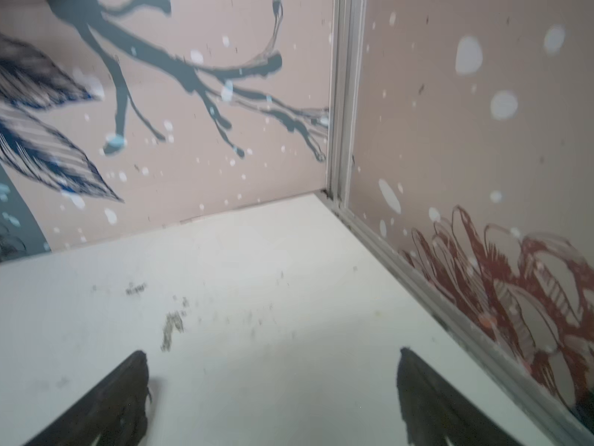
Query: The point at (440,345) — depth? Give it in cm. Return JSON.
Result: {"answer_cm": 27.0}
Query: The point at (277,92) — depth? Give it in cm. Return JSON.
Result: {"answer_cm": 44.9}
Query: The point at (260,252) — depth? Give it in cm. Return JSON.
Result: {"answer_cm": 38.5}
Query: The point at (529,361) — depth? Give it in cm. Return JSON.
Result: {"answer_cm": 29.3}
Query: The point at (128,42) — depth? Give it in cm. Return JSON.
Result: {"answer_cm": 34.1}
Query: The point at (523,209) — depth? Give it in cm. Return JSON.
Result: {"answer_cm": 26.2}
